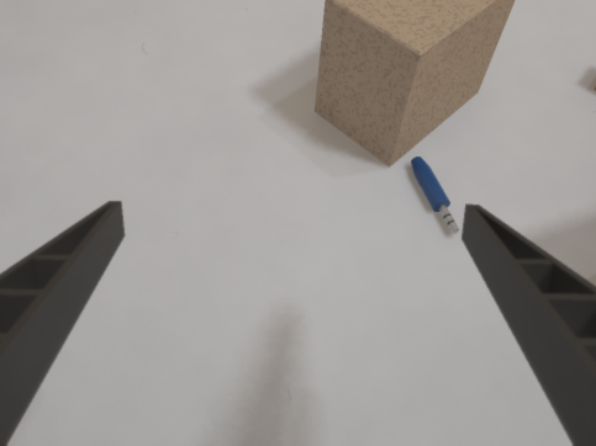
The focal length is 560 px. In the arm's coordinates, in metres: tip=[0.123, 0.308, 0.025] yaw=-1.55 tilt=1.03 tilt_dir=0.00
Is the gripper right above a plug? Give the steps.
Plug: pixel (433, 191)
Spot straight below the gripper: (284, 345)
Offset right in the picture: about 0.065 m
Offset up in the picture: about 0.068 m
Picture right, in the arm's axes = (cos(yaw), sin(yaw)) = (cos(-1.55), sin(-1.55)) = (0.021, -1.000)
Picture up, in the arm's axes = (-sin(yaw), cos(yaw)) = (1.000, 0.021)
Move = offset right * picture right + offset up * picture up = 0.065 * (0.021, -1.000) + 0.068 * (1.000, 0.021) = (0.069, -0.064) m
Target = tip + move = (0.123, 0.308) + (0.069, -0.064) = (0.192, 0.244) m
Distance to move = sqrt(0.069^2 + (-0.064)^2) = 0.094 m
Lined up (within 0.02 m)? 0.094 >= 0.02, so no
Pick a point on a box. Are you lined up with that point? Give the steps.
Box: pixel (410, 44)
Spot straight below the gripper: (284, 345)
Offset right in the picture: about 0.045 m
Offset up in the picture: about 0.091 m
Picture right, in the arm's axes = (cos(yaw), sin(yaw)) = (cos(-1.55), sin(-1.55)) = (0.021, -1.000)
Picture up, in the arm's axes = (-sin(yaw), cos(yaw)) = (1.000, 0.021)
Move = offset right * picture right + offset up * picture up = 0.045 * (0.021, -1.000) + 0.091 * (1.000, 0.021) = (0.092, -0.043) m
Target = tip + move = (0.123, 0.308) + (0.092, -0.043) = (0.215, 0.265) m
Distance to move = sqrt(0.092^2 + (-0.043)^2) = 0.102 m
Lined up (within 0.02 m)? 0.102 >= 0.02, so no
